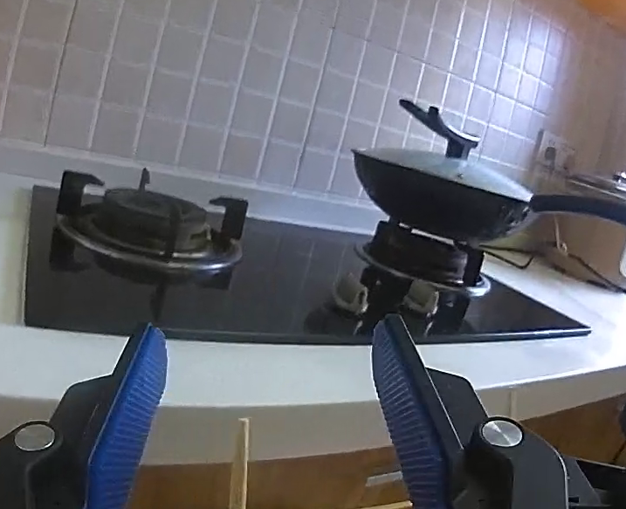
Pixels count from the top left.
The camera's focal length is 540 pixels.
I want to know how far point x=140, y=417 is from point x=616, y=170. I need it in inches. It comes to 61.8 inches.
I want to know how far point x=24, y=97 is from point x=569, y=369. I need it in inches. It comes to 32.6 inches.
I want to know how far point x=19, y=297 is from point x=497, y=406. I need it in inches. It comes to 16.8 inches.
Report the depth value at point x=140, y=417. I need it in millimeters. Roughly 103 millimeters.
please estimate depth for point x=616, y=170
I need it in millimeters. The camera is 1355 millimeters from point x=616, y=170.
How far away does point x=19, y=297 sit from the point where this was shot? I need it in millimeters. Roughly 372 millimeters from the viewpoint.
